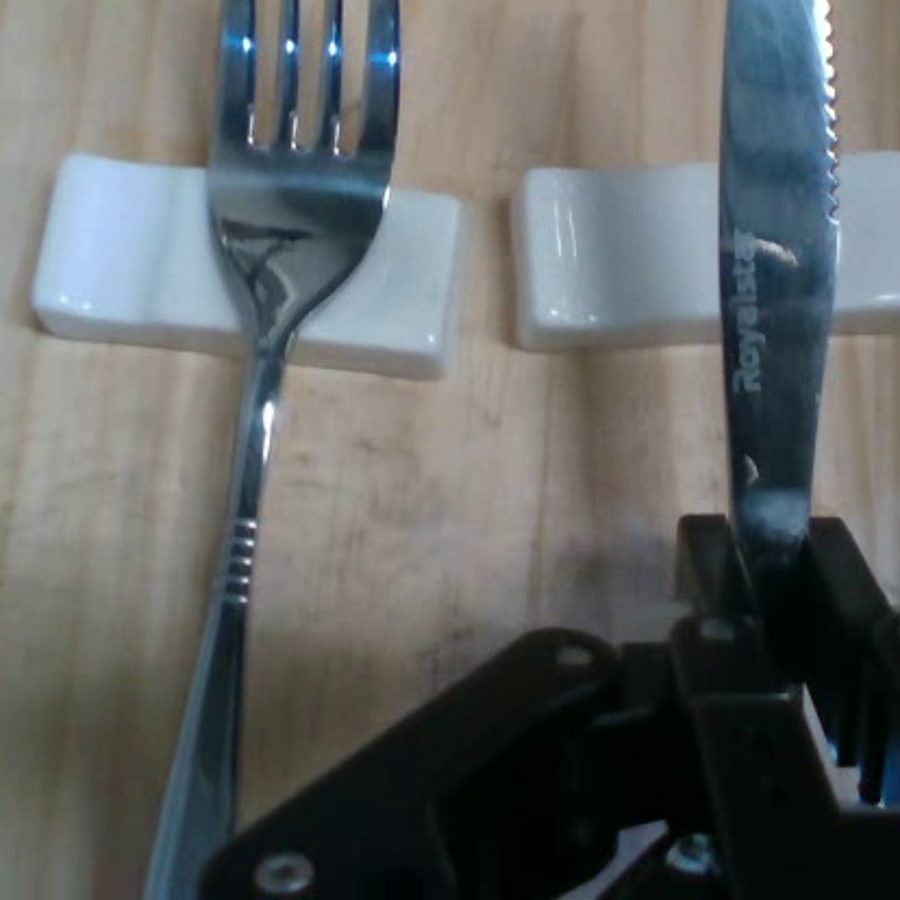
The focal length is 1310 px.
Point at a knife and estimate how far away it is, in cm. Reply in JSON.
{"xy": [779, 231], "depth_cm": 16.2}
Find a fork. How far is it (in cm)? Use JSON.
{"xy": [296, 209], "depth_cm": 23.7}
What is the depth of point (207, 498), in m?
0.244
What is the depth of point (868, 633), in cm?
14.3
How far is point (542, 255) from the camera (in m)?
0.245
